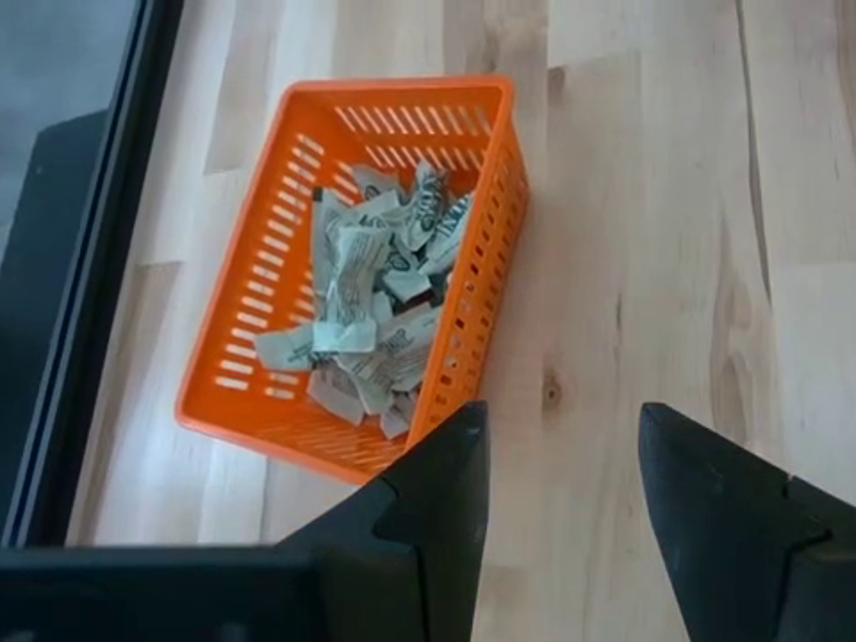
1. Q: in the gripper frame, how should the end effector translate to align with the basket seen at column 384, row 123?
The move is 67 millimeters left and 53 millimeters up.
2. What's the approach-axis offset to the basket seen at column 384, row 123 from the fingertips?
170 millimeters.
